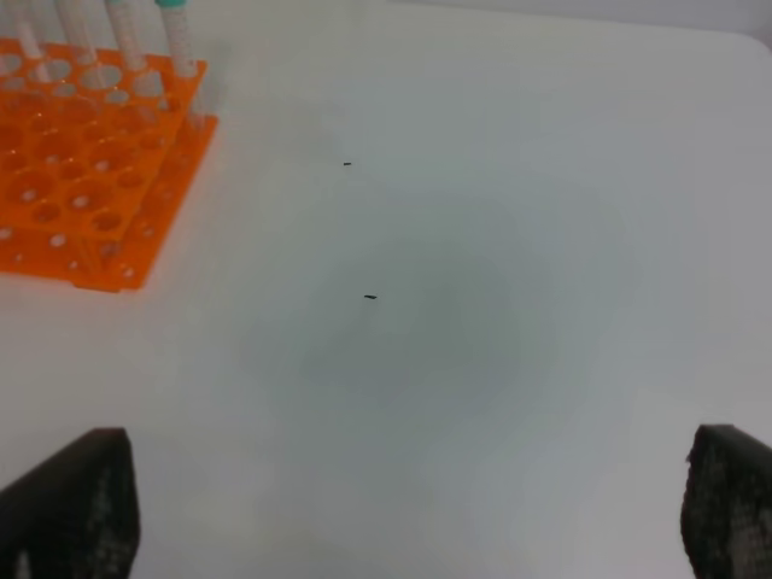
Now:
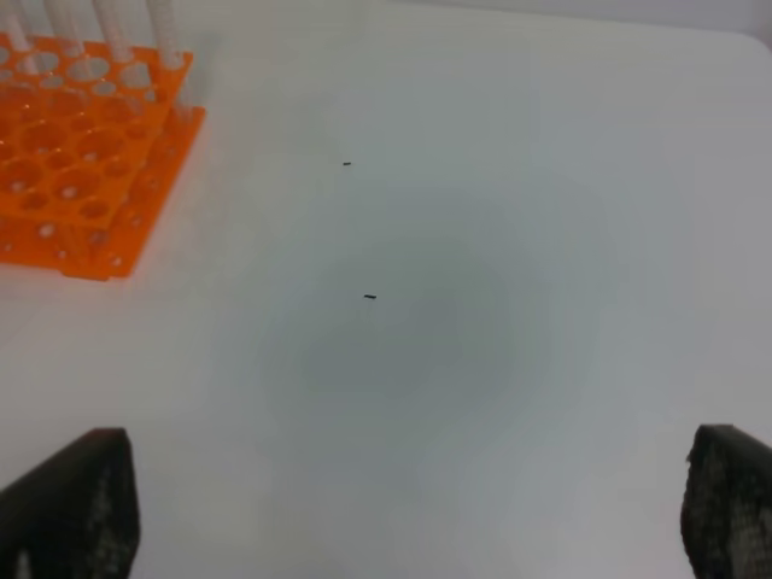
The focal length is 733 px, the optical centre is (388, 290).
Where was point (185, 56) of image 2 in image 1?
[198, 64]
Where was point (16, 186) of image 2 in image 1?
[27, 196]
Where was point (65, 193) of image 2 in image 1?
[77, 203]
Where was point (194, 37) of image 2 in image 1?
[207, 45]
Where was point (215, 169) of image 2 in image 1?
[227, 178]
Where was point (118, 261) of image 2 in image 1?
[130, 272]
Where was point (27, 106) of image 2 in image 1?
[39, 115]
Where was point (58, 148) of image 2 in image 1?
[70, 158]
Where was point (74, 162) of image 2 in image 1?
[86, 172]
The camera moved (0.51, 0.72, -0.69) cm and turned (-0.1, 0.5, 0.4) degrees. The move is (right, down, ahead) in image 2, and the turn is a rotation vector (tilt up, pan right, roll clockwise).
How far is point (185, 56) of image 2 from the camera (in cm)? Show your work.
Same point in image 1: (198, 64)
Lens distortion: small
Corrected for the turn = (198, 64) rotated by (0.1, -0.5, -0.4) degrees = (189, 63)
Shift in y = 63 - 56 = 7 px, too small to triangulate
Estimated depth: about 52.0 cm
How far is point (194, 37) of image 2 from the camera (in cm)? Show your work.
Same point in image 1: (207, 45)
Lens distortion: small
Corrected for the turn = (207, 45) rotated by (0.1, -0.5, -0.4) degrees = (198, 44)
Shift in y = 44 - 37 = 7 px, too small to triangulate
Estimated depth: about 63.6 cm
